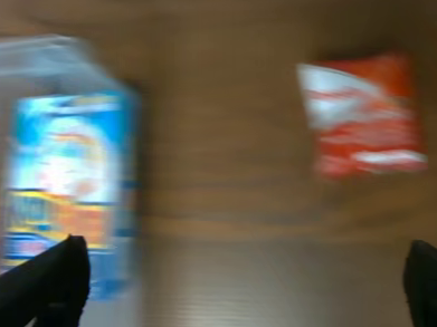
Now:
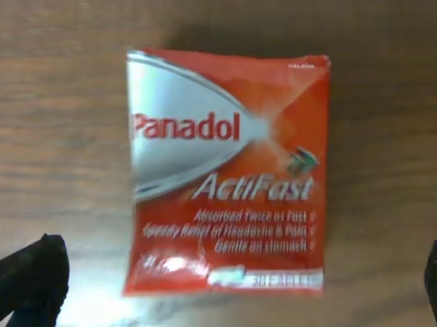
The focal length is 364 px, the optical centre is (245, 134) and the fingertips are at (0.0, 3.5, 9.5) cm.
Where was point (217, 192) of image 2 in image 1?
[359, 120]
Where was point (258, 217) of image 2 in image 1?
[382, 129]
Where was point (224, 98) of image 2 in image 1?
[353, 79]
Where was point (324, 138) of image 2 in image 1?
[411, 89]
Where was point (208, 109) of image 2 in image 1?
[346, 84]
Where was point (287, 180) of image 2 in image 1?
[394, 111]
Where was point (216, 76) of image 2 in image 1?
[347, 70]
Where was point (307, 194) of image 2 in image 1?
[406, 116]
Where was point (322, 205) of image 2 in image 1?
[414, 120]
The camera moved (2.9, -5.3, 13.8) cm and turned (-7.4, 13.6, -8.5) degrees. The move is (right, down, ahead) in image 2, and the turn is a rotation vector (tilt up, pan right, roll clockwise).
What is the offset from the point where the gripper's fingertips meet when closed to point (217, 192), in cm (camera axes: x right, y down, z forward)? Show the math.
Match in image 1: (359, 120)
Lens distortion: small
Corrected for the turn = (359, 120) rotated by (7.4, -13.6, 8.5) degrees = (274, 84)
Shift in y = 84 − 192 = -108 px
Pixels from centre = 84 − 134 = -50 px
Depth = (focal length × move down − pixels from centre × move ahead) / shift = (364 × (-5.3) − (-50) × 13.8) / (-108) = (-1929.2 − (-690)) / (-108) = -1239.2 / (-108) = 11.5 cm
Right of the camera = (x − centre x) × depth / focal length = (217 − 245) × 11.5 / 364 = -0.9 cm
Down from the camera = (y − centre y) × depth / focal length = (192 − 134) × 11.5 / 364 = 1.8 cm
From the fingertips = (right, down, depth) − fingertips = (-0.9, 1.8, 11.5) − (0.0, 3.5, 9.5) = (-0.9, -1.7, 2.0) cm
Between the fingers? no
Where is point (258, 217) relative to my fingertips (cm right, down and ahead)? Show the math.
Match in image 1: (382, 129)
Lens distortion: small
Corrected for the turn = (382, 129) rotated by (7.4, -13.6, 8.5) degrees = (293, 96)
Shift in y = 96 − 217 = -121 px
Pixels from centre = 96 − 134 = -38 px
Depth = (focal length × move down − pixels from centre × move ahead) / shift = (364 × (-5.3) − (-38) × 13.8) / (-121) = (-1929.2 − (-524.4)) / (-121) = -1404.8 / (-121) = 11.6 cm
Right of the camera = (x − centre x) × depth / focal length = (258 − 245) × 11.6 / 364 = 0.4 cm
Down from the camera = (y − centre y) × depth / focal length = (217 − 134) × 11.6 / 364 = 2.6 cm
From the fingertips = (right, down, depth) − fingertips = (0.4, 2.6, 11.6) − (0.0, 3.5, 9.5) = (0.4, -0.9, 2.1) cm
Between the fingers? no
